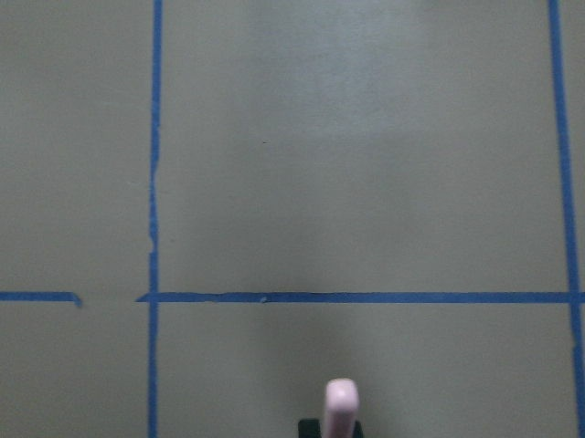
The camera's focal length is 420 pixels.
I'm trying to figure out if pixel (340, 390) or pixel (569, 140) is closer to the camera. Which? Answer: pixel (340, 390)
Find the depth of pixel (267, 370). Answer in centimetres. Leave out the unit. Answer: 41
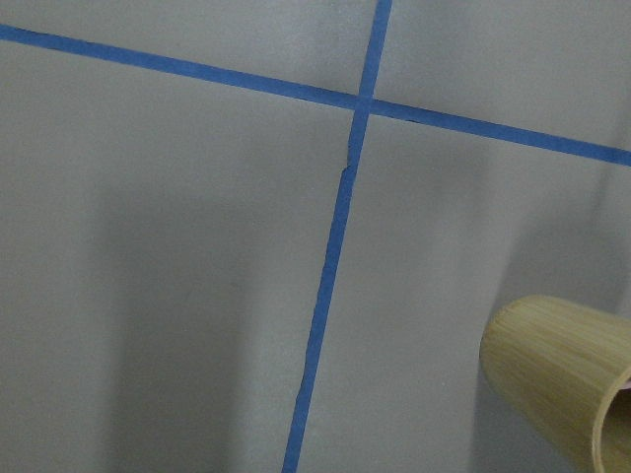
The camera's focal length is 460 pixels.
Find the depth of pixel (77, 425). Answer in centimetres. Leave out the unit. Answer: 32
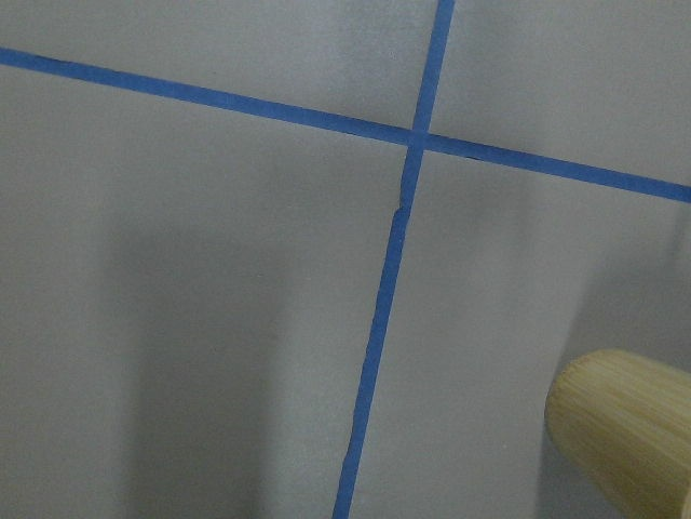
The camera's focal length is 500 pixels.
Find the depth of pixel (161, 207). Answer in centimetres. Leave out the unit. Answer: 31
